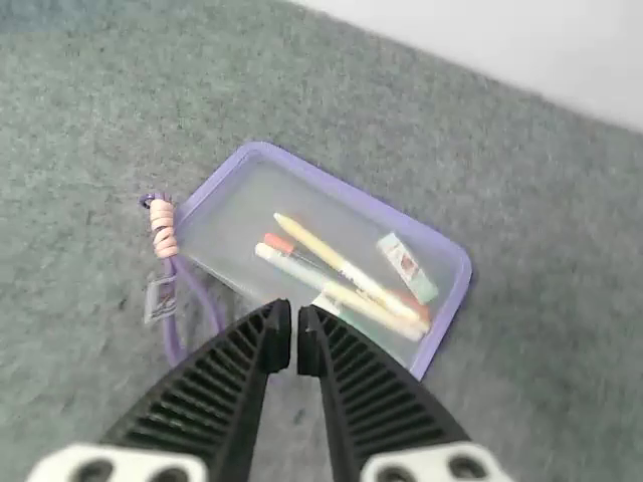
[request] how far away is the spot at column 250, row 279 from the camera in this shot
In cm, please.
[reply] 35.3 cm.
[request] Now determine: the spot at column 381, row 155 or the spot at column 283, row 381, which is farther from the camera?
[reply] The spot at column 381, row 155.
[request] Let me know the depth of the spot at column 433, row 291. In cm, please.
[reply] 35.4 cm.
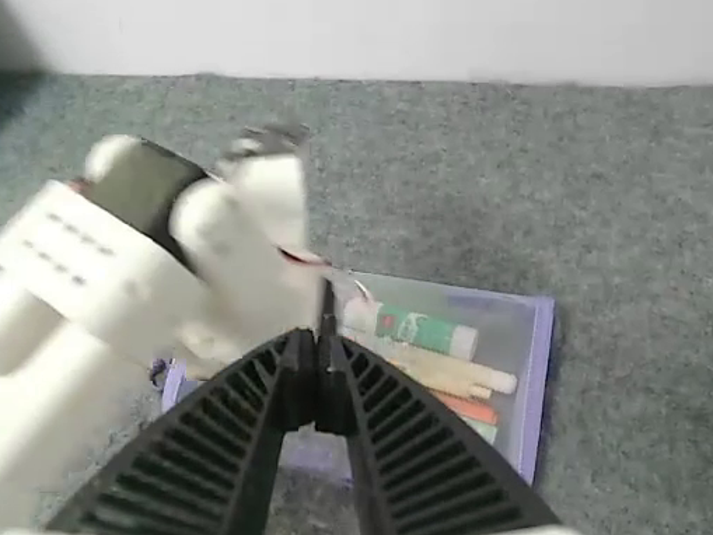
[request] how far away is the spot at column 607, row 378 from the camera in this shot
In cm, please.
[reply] 35.7 cm.
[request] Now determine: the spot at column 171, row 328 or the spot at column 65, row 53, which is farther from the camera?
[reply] The spot at column 65, row 53.
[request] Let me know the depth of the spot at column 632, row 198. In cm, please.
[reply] 42.2 cm.
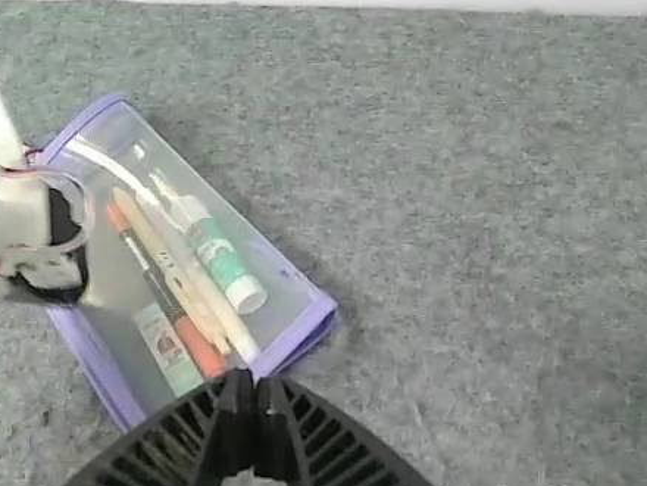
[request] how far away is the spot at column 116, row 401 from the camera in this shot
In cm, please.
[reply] 35.5 cm.
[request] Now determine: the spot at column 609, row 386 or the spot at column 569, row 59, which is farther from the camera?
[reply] The spot at column 569, row 59.
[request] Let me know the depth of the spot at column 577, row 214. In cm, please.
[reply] 37.9 cm.
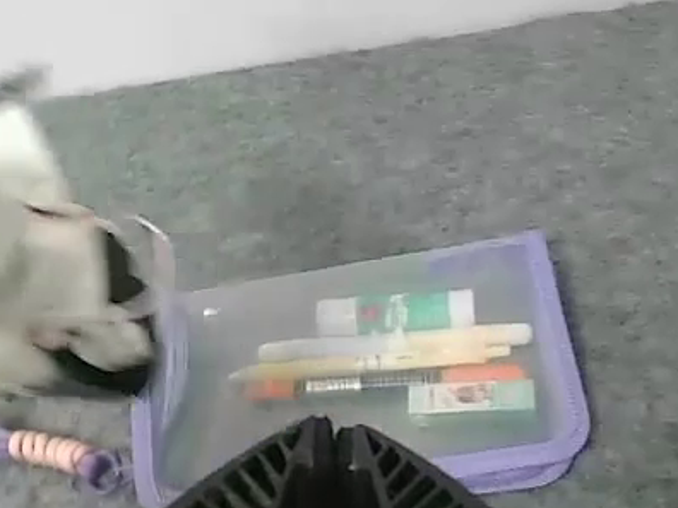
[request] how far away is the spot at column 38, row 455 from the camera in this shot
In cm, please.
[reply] 39.6 cm.
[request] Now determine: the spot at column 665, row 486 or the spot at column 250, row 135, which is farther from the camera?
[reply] The spot at column 250, row 135.
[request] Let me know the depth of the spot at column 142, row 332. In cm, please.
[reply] 29.3 cm.
